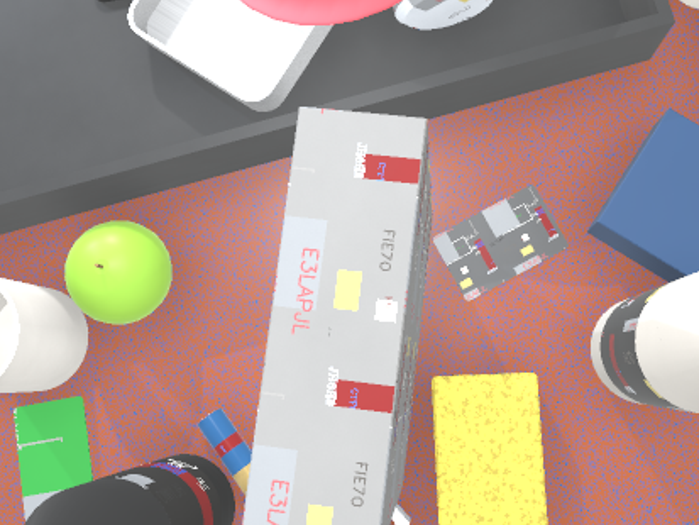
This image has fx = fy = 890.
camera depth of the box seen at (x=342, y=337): 39 cm.
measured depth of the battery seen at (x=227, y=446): 64 cm.
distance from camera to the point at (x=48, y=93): 71 cm.
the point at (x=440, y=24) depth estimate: 67 cm.
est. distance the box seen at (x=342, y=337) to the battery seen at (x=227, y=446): 28 cm.
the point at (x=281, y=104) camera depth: 69 cm.
